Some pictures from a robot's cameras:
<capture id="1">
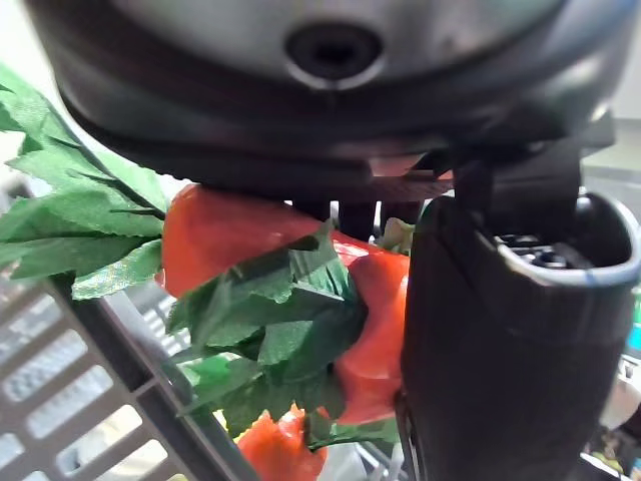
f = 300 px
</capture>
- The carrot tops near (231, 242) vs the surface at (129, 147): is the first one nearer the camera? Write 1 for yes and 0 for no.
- 0
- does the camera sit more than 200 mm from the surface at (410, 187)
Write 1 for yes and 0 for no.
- 0
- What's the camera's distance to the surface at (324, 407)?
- Approx. 93 mm
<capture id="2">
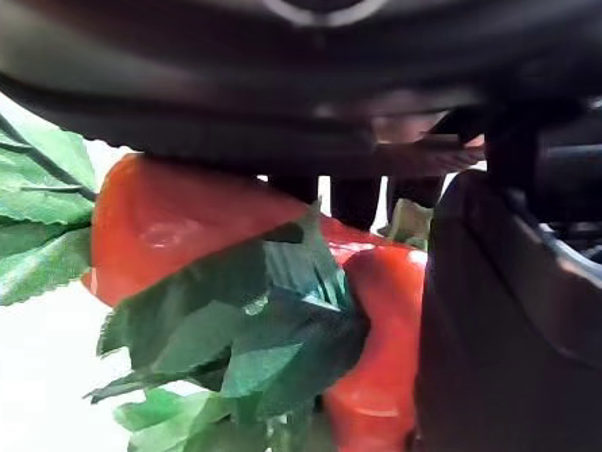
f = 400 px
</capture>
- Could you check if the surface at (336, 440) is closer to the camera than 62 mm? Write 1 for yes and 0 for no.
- 0
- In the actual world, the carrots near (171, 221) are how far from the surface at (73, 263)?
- Approx. 30 mm
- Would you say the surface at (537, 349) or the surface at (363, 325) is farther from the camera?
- The surface at (363, 325)
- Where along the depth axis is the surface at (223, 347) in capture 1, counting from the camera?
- Approx. 77 mm
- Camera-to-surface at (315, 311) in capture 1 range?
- Approx. 77 mm
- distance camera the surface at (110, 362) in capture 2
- Approx. 77 mm
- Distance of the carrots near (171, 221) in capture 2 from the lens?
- Approx. 75 mm
